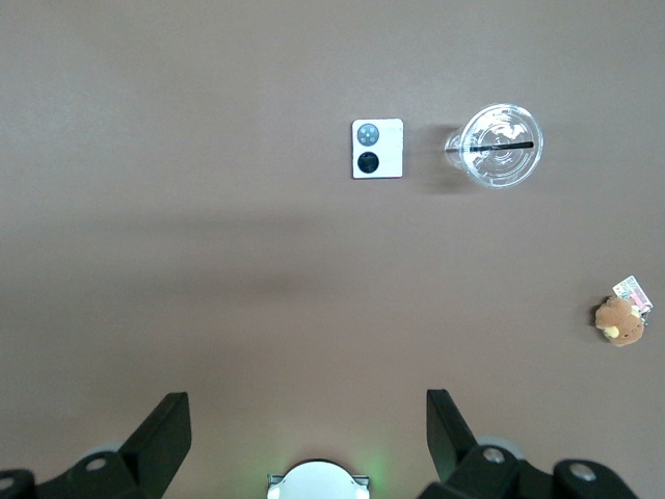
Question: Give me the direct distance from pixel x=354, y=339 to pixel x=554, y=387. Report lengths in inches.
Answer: The distance is about 14.1 in.

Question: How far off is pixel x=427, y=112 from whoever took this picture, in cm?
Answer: Close to 59.1 cm.

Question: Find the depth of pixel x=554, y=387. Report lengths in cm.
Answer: 69.0 cm.

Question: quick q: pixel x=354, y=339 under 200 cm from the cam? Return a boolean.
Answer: True

